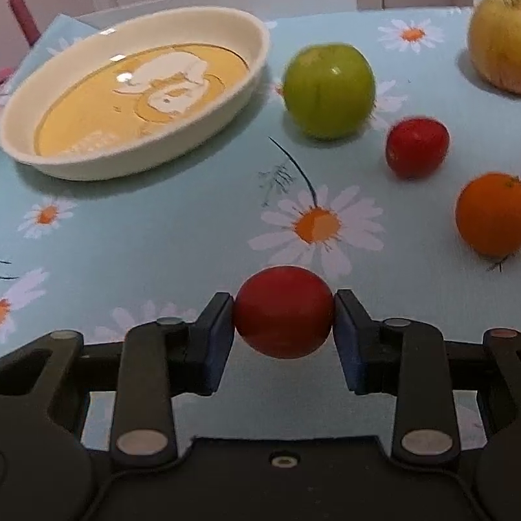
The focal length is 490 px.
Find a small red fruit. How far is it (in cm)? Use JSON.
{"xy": [284, 312], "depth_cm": 13.7}
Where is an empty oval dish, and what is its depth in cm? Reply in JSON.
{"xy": [137, 99], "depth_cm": 33.6}
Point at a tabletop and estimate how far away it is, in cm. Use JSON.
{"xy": [160, 225], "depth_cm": 24.8}
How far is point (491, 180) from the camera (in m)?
0.191
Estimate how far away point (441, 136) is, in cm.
23.3
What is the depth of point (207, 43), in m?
0.376
